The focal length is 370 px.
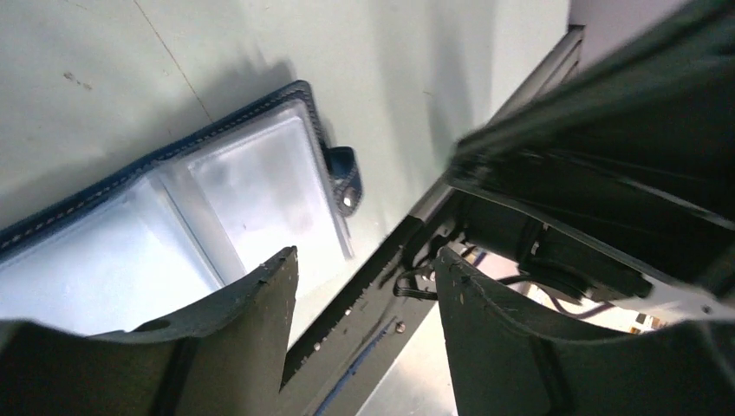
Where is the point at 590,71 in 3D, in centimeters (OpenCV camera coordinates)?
(6.4, -4.0, 10.8)

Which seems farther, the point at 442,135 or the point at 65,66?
the point at 442,135

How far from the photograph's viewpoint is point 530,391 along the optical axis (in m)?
0.060

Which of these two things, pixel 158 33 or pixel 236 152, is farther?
pixel 236 152

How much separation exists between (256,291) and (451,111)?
0.242 meters

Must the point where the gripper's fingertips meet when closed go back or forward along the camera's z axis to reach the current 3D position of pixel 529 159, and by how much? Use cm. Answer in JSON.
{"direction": "back", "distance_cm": 3.6}

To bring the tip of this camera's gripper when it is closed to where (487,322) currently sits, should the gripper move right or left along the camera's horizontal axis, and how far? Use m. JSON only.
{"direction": "right", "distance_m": 0.027}

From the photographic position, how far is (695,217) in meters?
0.097

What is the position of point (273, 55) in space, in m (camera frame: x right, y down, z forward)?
(-0.043, -0.067, 0.163)

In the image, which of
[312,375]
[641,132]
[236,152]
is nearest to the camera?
[641,132]

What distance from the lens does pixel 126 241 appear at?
13.4 centimetres

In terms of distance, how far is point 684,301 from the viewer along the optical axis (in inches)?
9.90

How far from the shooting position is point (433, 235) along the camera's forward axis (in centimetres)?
32.3

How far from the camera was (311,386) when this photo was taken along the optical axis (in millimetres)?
267

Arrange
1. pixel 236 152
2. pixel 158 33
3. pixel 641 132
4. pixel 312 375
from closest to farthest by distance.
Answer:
pixel 641 132
pixel 158 33
pixel 236 152
pixel 312 375

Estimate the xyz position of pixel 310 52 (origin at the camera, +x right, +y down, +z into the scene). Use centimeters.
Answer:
(-2.9, -7.5, 17.8)

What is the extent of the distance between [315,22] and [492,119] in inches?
9.19

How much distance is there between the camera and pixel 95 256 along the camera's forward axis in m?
0.128

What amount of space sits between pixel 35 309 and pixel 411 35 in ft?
0.729

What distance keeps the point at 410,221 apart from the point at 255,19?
7.53 inches

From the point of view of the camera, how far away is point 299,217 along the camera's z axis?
184 mm

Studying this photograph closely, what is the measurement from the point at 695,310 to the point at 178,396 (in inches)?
12.57

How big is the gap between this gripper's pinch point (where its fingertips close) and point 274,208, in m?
0.052

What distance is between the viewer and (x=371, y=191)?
250 millimetres

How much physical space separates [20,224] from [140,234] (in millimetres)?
33

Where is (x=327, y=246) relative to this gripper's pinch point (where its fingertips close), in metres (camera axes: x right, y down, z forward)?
(-0.022, 0.002, 0.056)

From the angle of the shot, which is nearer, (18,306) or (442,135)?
(18,306)
